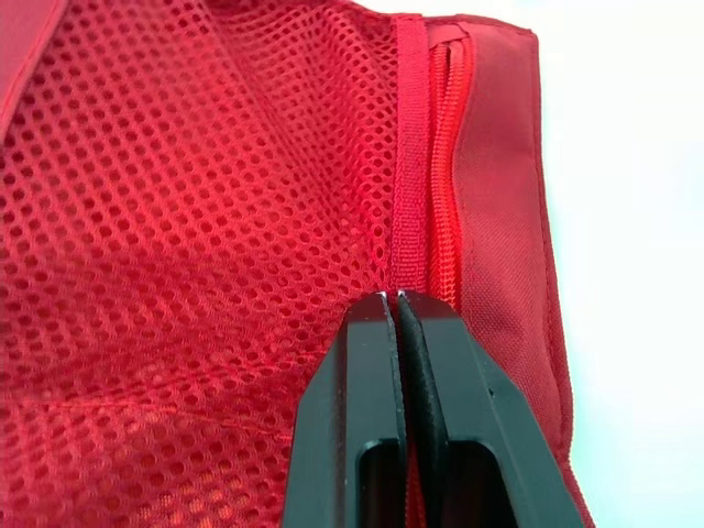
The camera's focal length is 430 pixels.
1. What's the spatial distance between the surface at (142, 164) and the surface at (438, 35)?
3.7 in.
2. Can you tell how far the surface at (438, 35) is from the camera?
5.2 in.
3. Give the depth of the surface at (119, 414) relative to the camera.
3.5 in.
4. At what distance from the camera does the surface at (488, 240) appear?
4.3 in.
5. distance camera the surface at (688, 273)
4.9 in.
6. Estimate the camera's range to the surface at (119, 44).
4.9 in.
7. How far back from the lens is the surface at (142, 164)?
4.5 in.
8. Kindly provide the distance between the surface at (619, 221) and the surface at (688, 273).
0.9 in.
